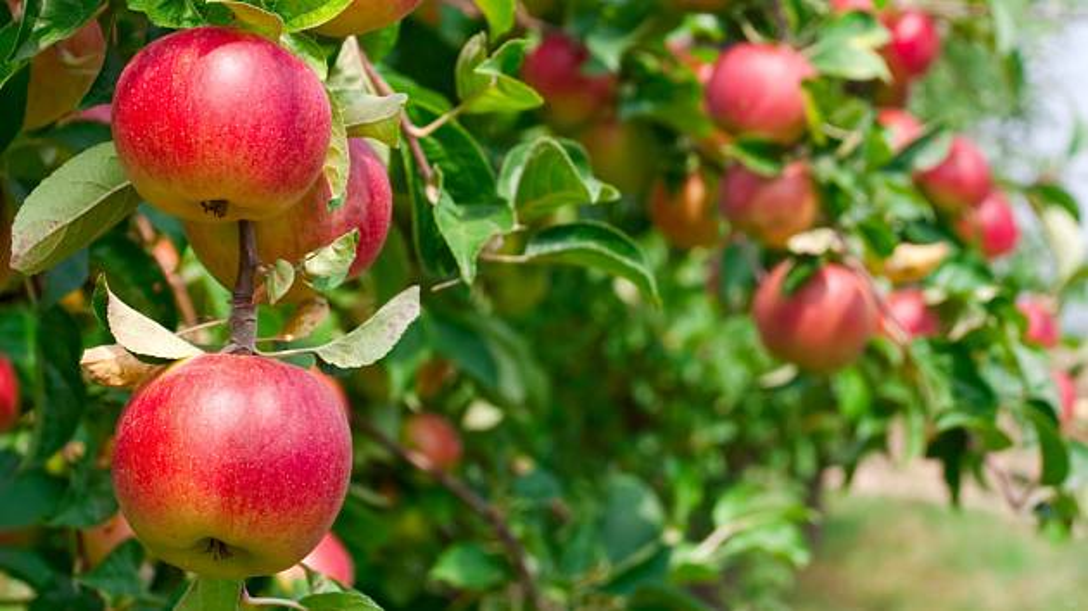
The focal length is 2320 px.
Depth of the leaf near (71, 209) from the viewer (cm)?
79.0 cm
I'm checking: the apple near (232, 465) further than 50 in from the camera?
no
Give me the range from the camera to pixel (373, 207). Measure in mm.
821 mm
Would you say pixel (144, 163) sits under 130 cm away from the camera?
yes
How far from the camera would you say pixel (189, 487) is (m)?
0.730 m
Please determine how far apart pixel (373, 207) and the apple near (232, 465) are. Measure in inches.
5.1 in
